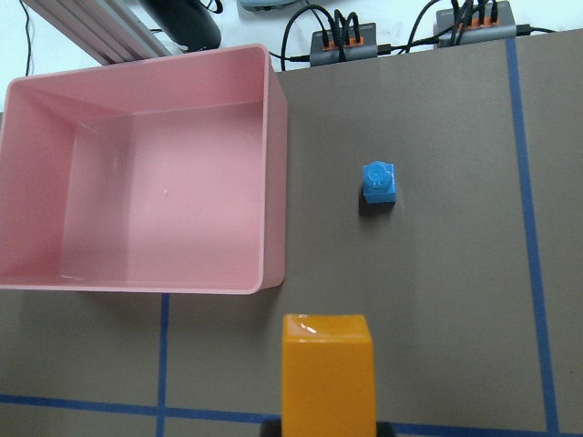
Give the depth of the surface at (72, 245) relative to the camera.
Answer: Looks like 544 mm.
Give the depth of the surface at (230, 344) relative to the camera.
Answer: Looks like 465 mm.
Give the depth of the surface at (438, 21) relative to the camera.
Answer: Looks like 572 mm.
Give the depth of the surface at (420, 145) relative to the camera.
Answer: Looks like 459 mm.
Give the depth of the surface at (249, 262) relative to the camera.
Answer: Looks like 476 mm.
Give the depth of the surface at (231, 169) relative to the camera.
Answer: Looks like 506 mm.
